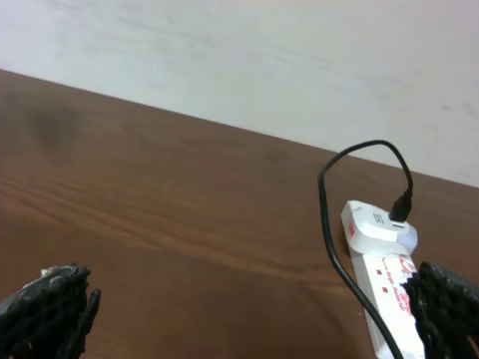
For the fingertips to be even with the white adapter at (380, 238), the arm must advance 20.0 cm.
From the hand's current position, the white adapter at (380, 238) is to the right.
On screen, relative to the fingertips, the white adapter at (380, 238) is higher.
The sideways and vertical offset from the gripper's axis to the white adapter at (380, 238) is 13.7 cm right and 12.0 cm down.
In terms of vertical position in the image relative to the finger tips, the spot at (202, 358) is further down.
